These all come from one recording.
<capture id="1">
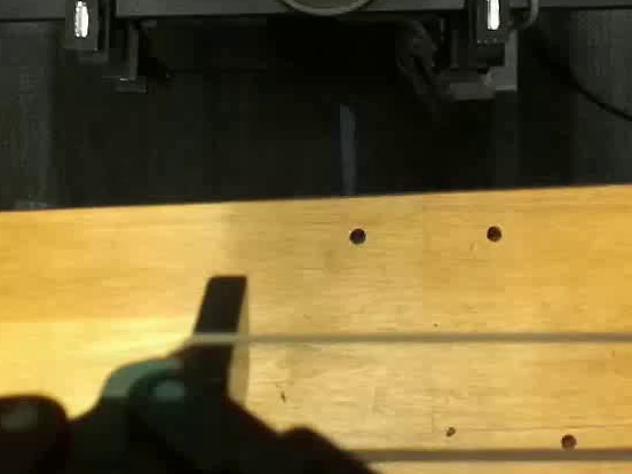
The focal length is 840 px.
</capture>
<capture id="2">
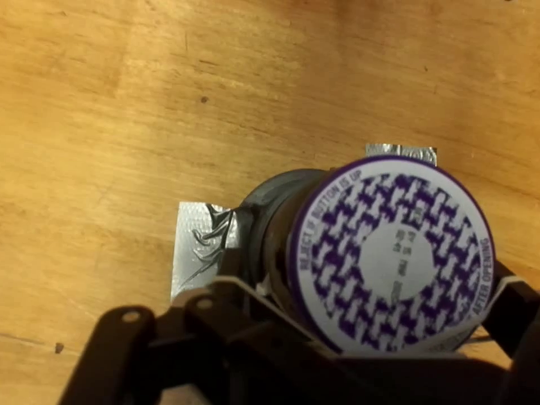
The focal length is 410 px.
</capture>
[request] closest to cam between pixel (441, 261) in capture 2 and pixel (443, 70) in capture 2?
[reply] Pixel (441, 261) in capture 2.
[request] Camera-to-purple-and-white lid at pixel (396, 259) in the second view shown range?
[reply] 12 cm.
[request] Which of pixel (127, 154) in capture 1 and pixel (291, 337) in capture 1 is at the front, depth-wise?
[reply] Pixel (291, 337) in capture 1.
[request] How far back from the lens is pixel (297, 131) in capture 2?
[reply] 26 cm.
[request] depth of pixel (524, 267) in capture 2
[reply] 27 cm.
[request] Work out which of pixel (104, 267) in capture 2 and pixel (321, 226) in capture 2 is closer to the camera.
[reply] Pixel (321, 226) in capture 2.
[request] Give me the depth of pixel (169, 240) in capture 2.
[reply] 25 cm.
